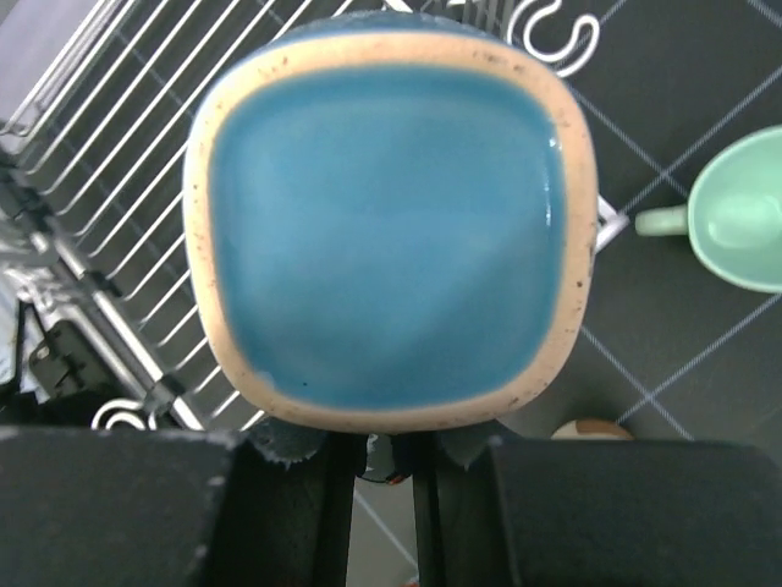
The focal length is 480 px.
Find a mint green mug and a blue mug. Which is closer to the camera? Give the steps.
Mint green mug: at (737, 228), depth ~ 29.6 cm
Blue mug: at (389, 214), depth ~ 6.7 cm
Compare the depths: 6.7 < 29.6
Answer: blue mug
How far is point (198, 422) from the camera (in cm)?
34.3
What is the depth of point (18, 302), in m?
0.437
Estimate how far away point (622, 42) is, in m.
0.318
